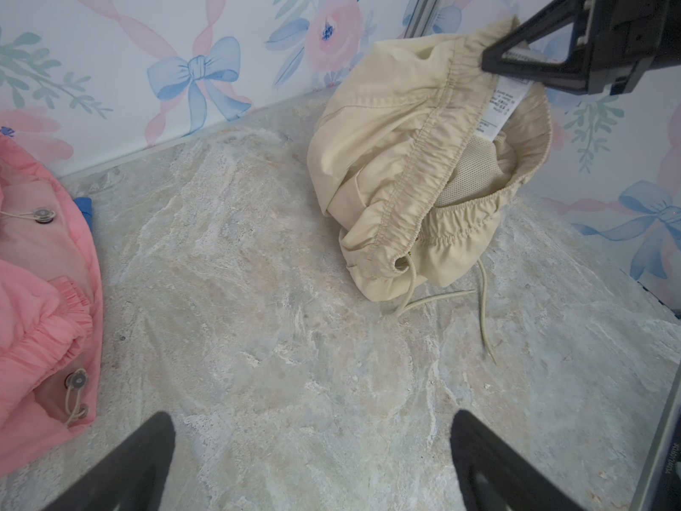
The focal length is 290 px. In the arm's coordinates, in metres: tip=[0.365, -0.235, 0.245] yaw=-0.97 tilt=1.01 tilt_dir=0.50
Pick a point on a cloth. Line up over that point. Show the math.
Cloth: at (391, 146)
Going straight down, the gripper lands at: (275, 437)
Gap right in the picture ≈ 0.096 m
Gap up in the picture ≈ 0.240 m
Picture right, in the arm's axes = (cos(yaw), sin(yaw)) = (cos(-0.97), sin(-0.97)) = (0.565, -0.825)
Picture up, in the arm's axes = (-sin(yaw), cos(yaw)) = (0.825, 0.565)
Move = gap right × picture right + gap up × picture up = 0.096 × (0.565, -0.825) + 0.240 × (0.825, 0.565) = (0.252, 0.056) m
Target = tip + move = (0.365, -0.235) + (0.252, 0.056) = (0.617, -0.179) m
Distance to move = √(0.252² + 0.056²) = 0.258 m
Already lined up (within 0.02 m)? 0.258 ≥ 0.02, so no
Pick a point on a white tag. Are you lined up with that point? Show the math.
White tag: at (513, 87)
Going straight down, the gripper lands at: (275, 437)
Gap right in the picture ≈ 0.178 m
Gap up in the picture ≈ 0.238 m
Picture right, in the arm's axes = (cos(yaw), sin(yaw)) = (cos(-0.97), sin(-0.97)) = (0.565, -0.825)
Picture up, in the arm's axes = (-sin(yaw), cos(yaw)) = (0.825, 0.565)
Move = gap right × picture right + gap up × picture up = 0.178 × (0.565, -0.825) + 0.238 × (0.825, 0.565) = (0.297, -0.012) m
Target = tip + move = (0.365, -0.235) + (0.297, -0.012) = (0.662, -0.247) m
Distance to move = √(0.297² + (-0.012)²) = 0.297 m
Lined up (within 0.02 m)? 0.297 ≥ 0.02, so no
